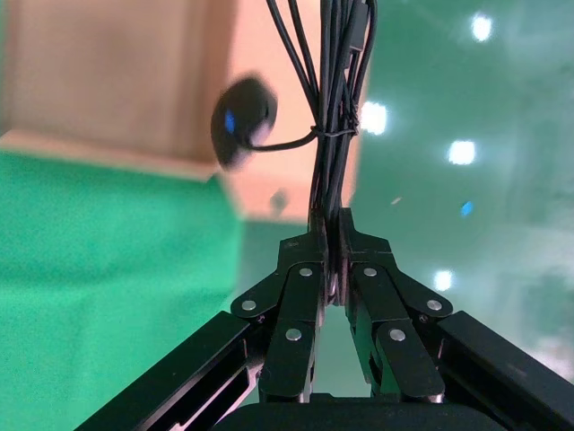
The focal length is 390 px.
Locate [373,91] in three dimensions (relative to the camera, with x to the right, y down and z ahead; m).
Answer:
(0.124, -0.178, 0.555)

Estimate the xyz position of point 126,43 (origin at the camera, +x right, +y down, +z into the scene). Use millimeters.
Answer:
(-147, -157, 366)

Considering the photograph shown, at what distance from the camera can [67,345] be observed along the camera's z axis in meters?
0.370

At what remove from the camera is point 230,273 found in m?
0.458

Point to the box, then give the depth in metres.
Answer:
(97, 148), 0.363 metres

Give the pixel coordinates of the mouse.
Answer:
[242,121]

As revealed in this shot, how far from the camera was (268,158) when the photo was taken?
1.489 ft

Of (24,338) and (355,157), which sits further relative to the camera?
(355,157)

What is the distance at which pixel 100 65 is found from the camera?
35.6cm

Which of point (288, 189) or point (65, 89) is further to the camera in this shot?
point (288, 189)

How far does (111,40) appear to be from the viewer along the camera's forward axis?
1.177 ft

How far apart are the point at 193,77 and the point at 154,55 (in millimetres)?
43

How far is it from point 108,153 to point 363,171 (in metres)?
0.340

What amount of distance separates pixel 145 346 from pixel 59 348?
0.078 metres

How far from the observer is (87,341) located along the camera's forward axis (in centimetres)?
38.0

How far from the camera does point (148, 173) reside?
395 millimetres

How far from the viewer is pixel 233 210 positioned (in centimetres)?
45.2

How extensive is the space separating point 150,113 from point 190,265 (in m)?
0.161
